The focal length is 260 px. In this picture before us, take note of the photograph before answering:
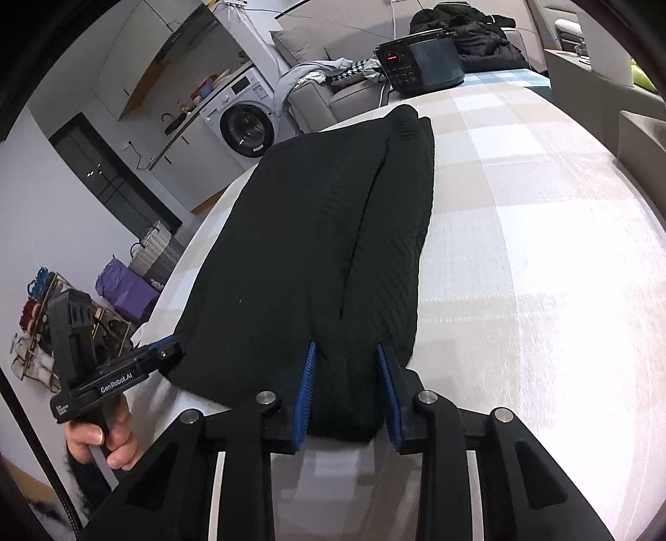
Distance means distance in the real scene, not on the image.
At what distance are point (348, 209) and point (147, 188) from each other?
3605mm

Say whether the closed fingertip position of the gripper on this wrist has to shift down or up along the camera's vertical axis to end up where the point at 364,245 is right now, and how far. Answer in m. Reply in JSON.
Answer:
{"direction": "up", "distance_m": 0.062}

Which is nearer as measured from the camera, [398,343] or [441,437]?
[441,437]

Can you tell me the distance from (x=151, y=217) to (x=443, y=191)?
3540mm

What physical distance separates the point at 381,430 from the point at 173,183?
3.58 meters

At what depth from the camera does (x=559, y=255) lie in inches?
4.41

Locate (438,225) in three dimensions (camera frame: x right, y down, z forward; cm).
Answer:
(6.9, -4.3, 17.2)

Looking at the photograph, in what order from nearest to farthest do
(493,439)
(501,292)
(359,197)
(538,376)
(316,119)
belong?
(493,439)
(538,376)
(501,292)
(359,197)
(316,119)

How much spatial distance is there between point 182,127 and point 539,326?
3011mm

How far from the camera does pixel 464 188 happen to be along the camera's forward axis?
0.18 m

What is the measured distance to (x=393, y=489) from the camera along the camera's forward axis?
3.66 inches

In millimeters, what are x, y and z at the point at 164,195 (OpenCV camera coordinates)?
(-2371, -1195, 2667)

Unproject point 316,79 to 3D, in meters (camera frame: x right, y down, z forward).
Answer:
(-0.166, -1.337, 1.271)

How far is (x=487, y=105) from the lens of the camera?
23.7cm

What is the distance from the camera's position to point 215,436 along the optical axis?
0.06m

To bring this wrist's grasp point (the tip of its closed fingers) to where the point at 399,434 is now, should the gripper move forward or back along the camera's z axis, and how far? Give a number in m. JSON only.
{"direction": "back", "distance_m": 0.064}

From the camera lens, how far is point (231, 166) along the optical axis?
91.83 inches

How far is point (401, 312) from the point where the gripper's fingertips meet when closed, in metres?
0.04

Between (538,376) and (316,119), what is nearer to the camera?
(538,376)

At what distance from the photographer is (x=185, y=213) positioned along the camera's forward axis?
297.3cm

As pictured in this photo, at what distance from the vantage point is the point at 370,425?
0.11m

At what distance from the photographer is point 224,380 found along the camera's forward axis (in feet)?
0.56

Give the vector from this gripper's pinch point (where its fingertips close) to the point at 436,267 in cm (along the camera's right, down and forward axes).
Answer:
(5.8, -4.7, 2.5)

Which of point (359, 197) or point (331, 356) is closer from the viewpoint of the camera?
point (331, 356)

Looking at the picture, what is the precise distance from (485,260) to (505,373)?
0.07 m

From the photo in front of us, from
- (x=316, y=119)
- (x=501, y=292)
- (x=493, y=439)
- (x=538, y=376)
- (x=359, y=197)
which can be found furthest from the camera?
(x=316, y=119)

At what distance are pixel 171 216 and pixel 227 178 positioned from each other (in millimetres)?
1077
